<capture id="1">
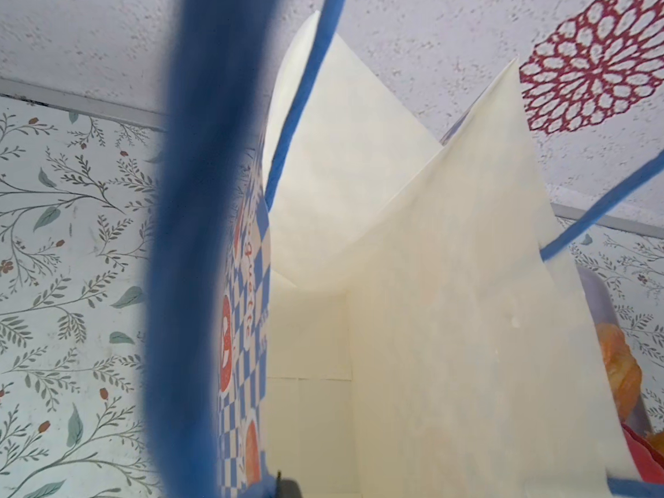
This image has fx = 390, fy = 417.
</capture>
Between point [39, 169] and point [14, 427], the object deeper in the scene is point [39, 169].
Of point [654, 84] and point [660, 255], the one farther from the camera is point [660, 255].
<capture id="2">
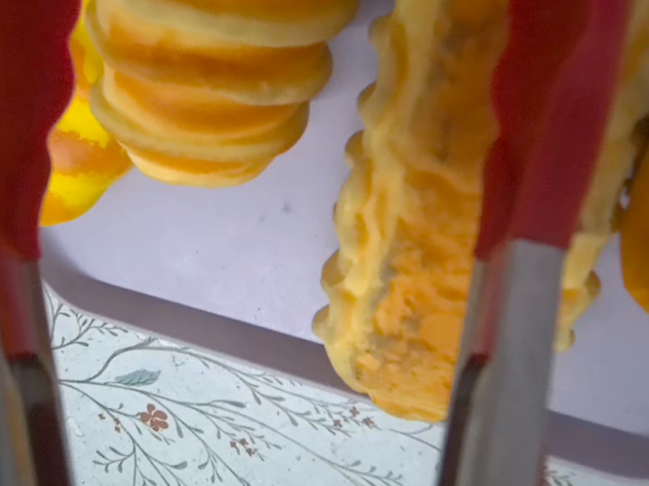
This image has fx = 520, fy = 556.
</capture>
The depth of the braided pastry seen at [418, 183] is 12.8 centimeters.
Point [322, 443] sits 22.6 centimeters from the camera.
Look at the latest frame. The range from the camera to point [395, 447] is 21.7 centimeters.
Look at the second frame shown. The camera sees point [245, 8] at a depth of 11.2 centimeters.
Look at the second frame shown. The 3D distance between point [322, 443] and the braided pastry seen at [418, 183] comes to 13.8 centimeters.
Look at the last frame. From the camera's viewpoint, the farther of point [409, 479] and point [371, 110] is point [409, 479].
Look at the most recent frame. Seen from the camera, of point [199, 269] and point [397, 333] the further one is point [199, 269].
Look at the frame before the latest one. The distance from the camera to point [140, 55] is 43.4 centimeters.
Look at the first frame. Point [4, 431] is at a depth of 27.1 centimeters.
